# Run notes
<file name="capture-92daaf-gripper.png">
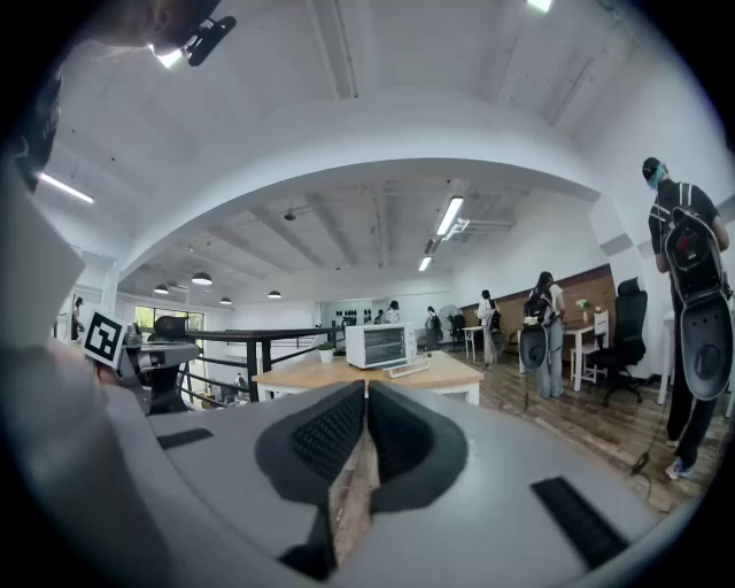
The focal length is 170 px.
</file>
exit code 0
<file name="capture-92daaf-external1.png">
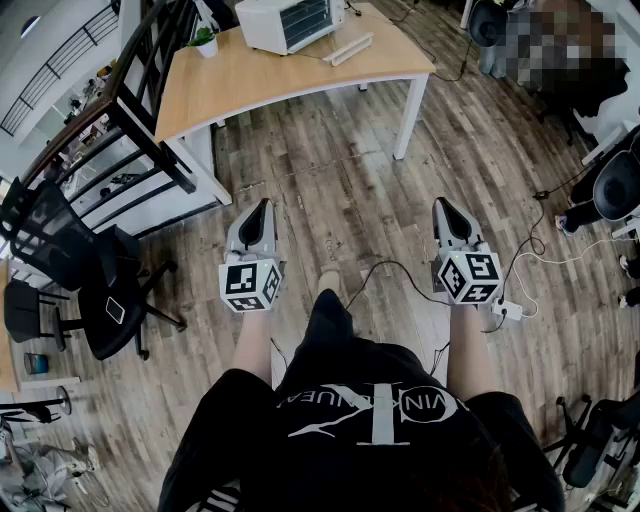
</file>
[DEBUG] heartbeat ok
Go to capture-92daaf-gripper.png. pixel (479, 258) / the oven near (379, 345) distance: 5.00 metres
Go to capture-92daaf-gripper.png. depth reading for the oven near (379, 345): 1.08 metres
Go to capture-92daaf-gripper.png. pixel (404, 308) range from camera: 5.38 metres
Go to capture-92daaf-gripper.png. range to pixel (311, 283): 5.73 metres
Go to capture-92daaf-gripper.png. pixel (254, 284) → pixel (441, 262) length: 6.88 metres
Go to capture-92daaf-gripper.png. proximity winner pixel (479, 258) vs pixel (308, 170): pixel (308, 170)
